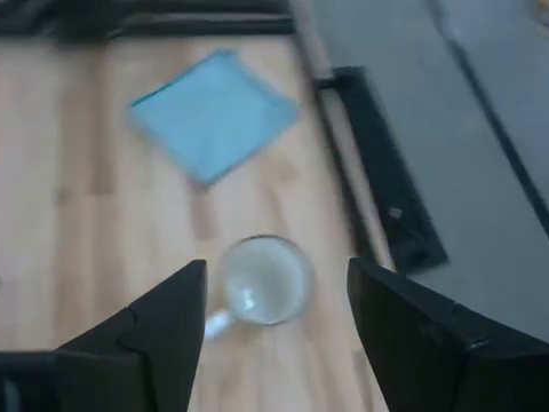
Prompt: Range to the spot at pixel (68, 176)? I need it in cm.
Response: About 49.0 centimeters.

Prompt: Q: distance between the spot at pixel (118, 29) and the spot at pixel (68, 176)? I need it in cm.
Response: About 28.3 centimeters.

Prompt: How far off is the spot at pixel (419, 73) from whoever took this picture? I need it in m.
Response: About 2.021 meters.

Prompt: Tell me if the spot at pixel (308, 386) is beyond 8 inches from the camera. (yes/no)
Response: Yes.

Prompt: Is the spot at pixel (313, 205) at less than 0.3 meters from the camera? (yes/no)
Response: No.

